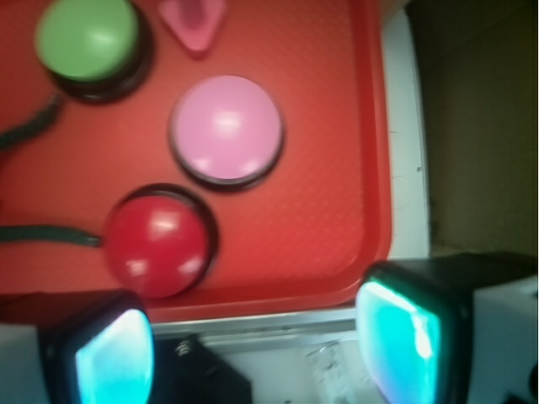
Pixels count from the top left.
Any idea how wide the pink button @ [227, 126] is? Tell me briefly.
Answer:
Approximately 0.073 meters.
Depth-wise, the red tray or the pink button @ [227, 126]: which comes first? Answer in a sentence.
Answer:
The pink button is the nearer one.
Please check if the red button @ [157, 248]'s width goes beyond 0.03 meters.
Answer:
Yes
